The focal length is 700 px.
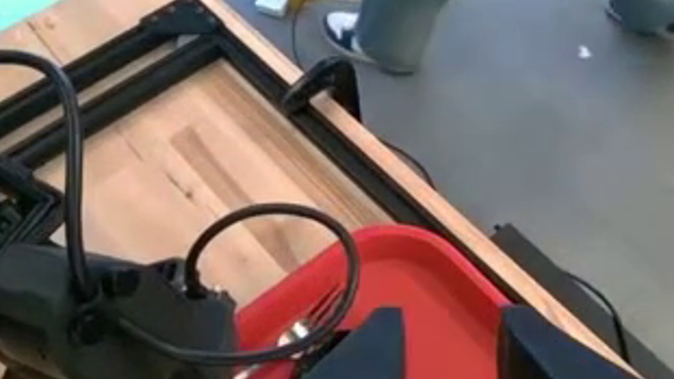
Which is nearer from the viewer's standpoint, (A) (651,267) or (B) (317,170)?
(B) (317,170)

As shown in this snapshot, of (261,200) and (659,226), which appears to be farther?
(659,226)

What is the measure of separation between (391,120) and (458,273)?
1.29m

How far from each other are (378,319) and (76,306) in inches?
9.49

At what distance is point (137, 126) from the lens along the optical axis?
670 millimetres

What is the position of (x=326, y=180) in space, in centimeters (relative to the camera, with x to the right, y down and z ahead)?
(-0.8, -0.7, 61.6)

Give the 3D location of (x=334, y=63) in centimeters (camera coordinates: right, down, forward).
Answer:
(0.0, -11.4, 64.7)

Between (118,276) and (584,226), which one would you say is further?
(584,226)

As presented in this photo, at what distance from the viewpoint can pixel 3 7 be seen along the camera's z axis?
7.082 ft

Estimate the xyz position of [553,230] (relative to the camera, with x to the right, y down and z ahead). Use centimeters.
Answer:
(49.2, 9.3, 155.1)

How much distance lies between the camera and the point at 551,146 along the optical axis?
1.69 meters

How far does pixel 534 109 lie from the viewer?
1770 millimetres

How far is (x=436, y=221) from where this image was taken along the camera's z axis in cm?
56.8

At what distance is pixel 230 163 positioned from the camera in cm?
63.6

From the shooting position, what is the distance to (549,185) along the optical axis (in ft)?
5.34

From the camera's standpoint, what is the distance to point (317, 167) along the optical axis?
0.63 m

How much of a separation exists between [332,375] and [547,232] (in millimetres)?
1552

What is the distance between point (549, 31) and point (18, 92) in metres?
1.57

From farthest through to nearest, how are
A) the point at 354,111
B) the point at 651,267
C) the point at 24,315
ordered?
the point at 651,267 → the point at 354,111 → the point at 24,315

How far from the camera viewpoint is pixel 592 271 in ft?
4.87

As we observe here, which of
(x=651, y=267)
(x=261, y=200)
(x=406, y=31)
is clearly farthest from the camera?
(x=406, y=31)

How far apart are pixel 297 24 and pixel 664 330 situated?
1.27m

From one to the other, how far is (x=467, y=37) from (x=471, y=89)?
19.8 centimetres
